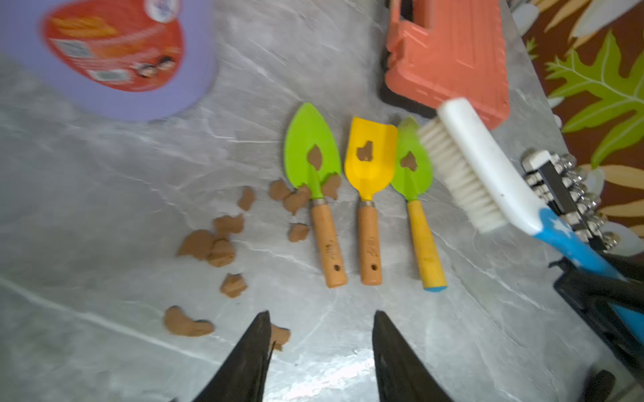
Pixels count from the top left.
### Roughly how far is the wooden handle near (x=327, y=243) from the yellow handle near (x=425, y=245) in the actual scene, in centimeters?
12.1 cm

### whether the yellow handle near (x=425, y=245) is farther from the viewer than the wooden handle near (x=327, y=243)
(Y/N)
Y

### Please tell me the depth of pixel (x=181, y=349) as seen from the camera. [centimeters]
19.9 cm

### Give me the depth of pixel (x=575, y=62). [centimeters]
46.8 cm

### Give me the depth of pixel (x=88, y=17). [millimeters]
124 mm

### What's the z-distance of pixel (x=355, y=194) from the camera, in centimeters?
28.6 cm

